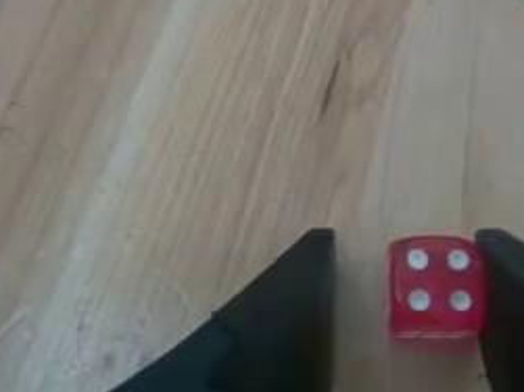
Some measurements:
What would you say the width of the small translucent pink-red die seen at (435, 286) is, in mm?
roughly 13 mm
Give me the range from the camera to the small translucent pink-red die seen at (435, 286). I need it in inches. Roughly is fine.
Estimated at 4 in.
